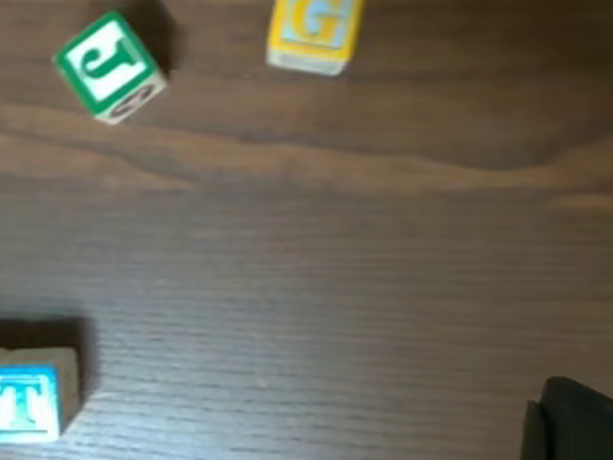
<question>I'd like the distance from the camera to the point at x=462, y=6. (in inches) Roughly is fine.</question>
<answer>approx. 11 inches</answer>
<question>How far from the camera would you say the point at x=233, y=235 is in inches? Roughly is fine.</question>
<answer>approx. 11 inches</answer>
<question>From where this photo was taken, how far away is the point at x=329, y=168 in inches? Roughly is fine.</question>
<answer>approx. 11 inches</answer>
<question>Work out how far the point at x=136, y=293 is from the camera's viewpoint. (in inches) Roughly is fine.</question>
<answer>approx. 11 inches</answer>
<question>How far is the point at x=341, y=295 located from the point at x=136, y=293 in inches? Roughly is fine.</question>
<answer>approx. 3 inches</answer>
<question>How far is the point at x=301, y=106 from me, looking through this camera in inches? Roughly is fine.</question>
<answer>approx. 11 inches</answer>
